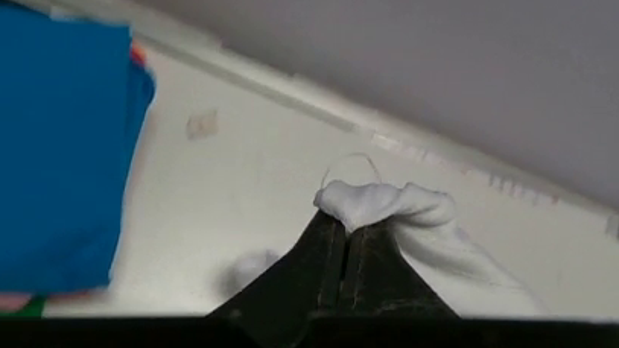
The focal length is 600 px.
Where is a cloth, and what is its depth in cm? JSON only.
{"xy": [25, 107], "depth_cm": 40.6}
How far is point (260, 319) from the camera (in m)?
0.08
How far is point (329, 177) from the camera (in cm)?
55.3
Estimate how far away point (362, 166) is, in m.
0.57
